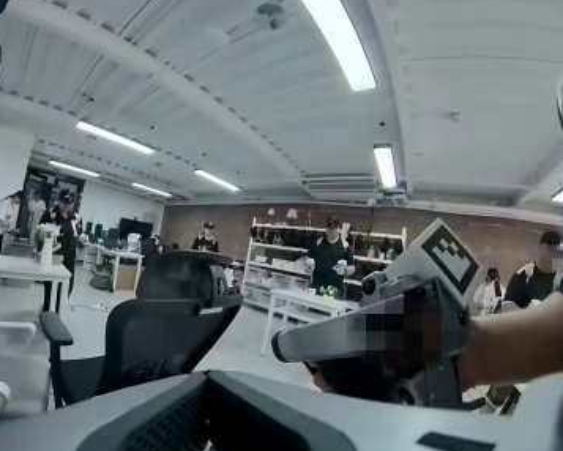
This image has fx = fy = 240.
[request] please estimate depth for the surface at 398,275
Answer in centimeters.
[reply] roughly 22.0 cm
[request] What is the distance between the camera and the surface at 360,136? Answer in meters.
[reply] roughly 3.194 m
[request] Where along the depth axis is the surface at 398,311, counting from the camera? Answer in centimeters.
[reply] roughly 18.0 cm
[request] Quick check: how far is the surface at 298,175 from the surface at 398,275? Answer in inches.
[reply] roughly 179.7 in
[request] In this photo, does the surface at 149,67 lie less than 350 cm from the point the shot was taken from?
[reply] yes
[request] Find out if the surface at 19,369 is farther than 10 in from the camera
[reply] yes
